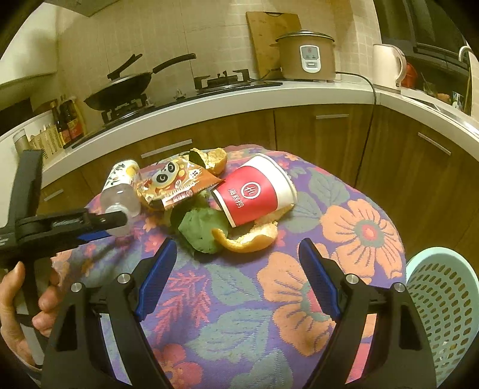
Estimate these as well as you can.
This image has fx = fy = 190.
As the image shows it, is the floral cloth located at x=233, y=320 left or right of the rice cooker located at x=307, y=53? left
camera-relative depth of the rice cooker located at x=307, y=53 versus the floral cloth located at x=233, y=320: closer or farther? farther
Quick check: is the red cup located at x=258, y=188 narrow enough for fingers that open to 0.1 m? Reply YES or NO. YES
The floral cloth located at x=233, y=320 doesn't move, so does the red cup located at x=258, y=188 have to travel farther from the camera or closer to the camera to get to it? closer
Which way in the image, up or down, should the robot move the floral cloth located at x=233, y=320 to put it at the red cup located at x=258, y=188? up
